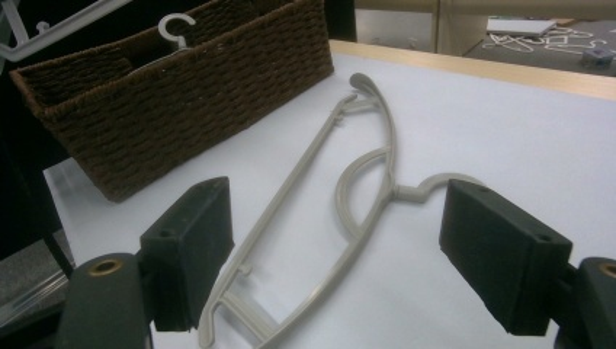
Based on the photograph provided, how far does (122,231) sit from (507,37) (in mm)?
2222

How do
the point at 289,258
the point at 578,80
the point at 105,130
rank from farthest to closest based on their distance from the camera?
the point at 578,80
the point at 105,130
the point at 289,258

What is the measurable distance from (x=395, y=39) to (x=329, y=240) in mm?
2089

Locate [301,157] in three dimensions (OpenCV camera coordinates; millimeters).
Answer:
(-7, -19, 356)

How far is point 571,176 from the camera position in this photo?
0.270 meters

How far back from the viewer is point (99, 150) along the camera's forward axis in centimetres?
34.0

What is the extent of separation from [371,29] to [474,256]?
232.0cm

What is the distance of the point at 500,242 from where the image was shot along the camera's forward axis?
7.6cm

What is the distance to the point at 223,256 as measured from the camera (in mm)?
92

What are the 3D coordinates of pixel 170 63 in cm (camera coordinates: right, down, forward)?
(-15.3, -12.5, 35.2)

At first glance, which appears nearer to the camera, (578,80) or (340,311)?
(340,311)

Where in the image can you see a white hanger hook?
[176,28]

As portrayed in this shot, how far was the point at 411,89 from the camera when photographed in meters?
0.432

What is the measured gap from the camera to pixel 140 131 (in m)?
0.359

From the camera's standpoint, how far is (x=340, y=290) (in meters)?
0.236

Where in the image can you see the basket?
[180,93]

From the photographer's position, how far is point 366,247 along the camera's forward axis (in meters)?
0.258

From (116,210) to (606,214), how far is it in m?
0.463

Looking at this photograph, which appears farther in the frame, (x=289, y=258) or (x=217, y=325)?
(x=289, y=258)
